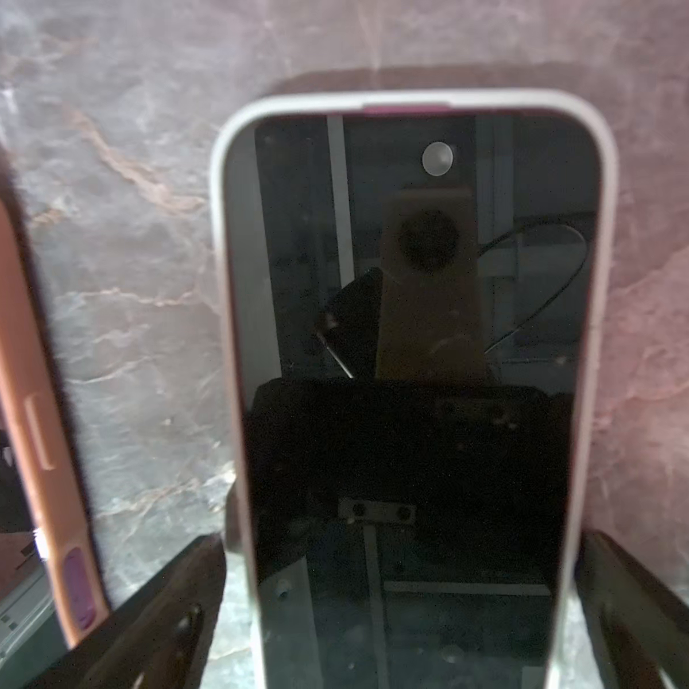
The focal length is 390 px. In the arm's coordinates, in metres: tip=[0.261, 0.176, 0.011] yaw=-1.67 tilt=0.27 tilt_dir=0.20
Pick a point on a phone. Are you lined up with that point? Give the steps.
Phone: pixel (391, 446)
Where the gripper would land: (395, 559)
Gap right in the picture ≈ -0.002 m
Gap up in the picture ≈ 0.029 m
Picture right, in the arm's axes = (cos(yaw), sin(yaw)) = (cos(-1.67), sin(-1.67)) = (-0.099, -0.995)
Picture up, in the arm's axes = (-sin(yaw), cos(yaw)) = (0.995, -0.099)
Move = gap right × picture right + gap up × picture up = -0.002 × (-0.099, -0.995) + 0.029 × (0.995, -0.099) = (0.029, -0.001) m
New position = tip + move = (0.261, 0.176) + (0.029, -0.001) = (0.290, 0.175) m
Length of the move = √(0.029² + (-0.001)²) = 0.029 m
Lined up (within 0.02 m)? 0.029 ≥ 0.02, so no
